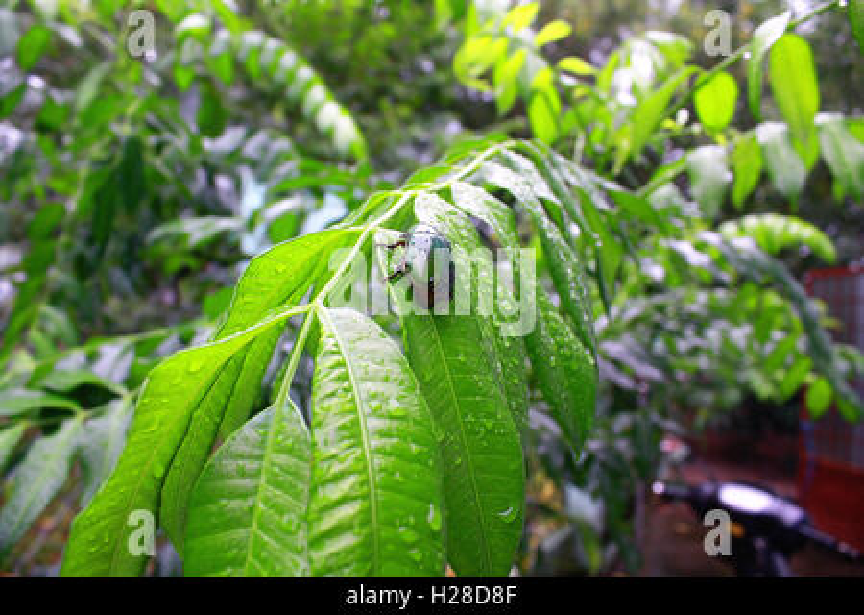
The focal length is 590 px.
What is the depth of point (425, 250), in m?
0.153
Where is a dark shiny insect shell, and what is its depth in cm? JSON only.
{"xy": [427, 266], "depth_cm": 14.9}
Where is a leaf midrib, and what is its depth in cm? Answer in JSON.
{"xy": [363, 437], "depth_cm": 12.3}
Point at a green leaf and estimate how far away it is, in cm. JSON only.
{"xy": [469, 418], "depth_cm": 14.3}
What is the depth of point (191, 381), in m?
0.141
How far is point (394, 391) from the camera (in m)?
0.130
